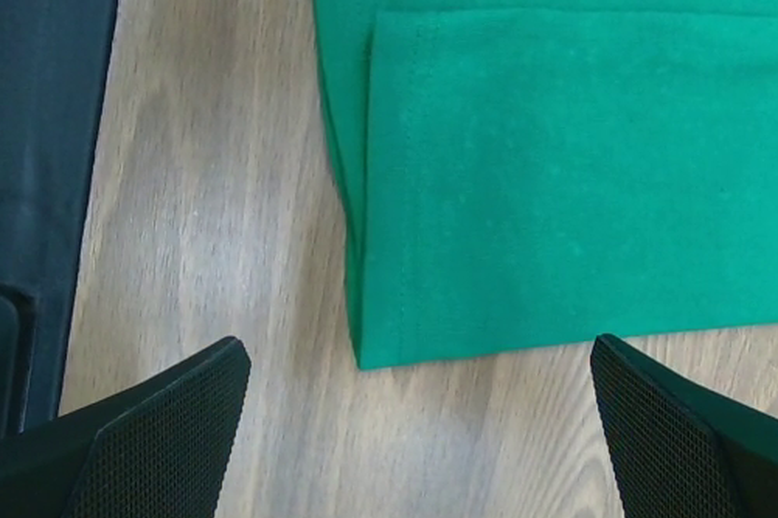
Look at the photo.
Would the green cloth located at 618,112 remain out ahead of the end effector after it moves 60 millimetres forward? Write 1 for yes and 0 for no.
1
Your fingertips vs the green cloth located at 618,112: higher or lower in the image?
The fingertips are lower in the image.
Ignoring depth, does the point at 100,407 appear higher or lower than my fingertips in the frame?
The point at 100,407 is lower in the frame.
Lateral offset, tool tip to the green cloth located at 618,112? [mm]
Something like 66 millimetres right.
